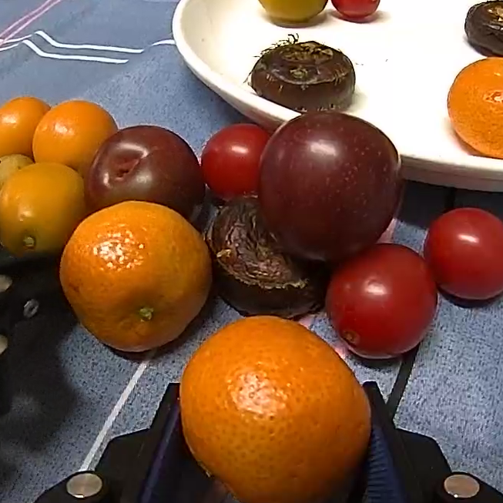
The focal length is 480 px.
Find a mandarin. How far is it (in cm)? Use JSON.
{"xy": [276, 417], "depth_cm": 8.5}
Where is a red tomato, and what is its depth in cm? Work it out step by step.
Location: (383, 296)
Edges: (335, 329), (431, 275)
Span in pixels = sqrt((431 - 335)^2 + (329 - 275)^2) = 110 px
Physical span: about 2.9 cm
Depth = focal length * physical span / span in pixels = 480 * 2.9 / 110 = 12.7 cm
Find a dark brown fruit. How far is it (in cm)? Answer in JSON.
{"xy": [502, 28], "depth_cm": 20.3}
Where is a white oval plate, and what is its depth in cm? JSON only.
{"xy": [408, 52], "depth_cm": 22.3}
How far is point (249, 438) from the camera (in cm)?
8.5
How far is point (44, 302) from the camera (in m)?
0.128
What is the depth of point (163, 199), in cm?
13.9
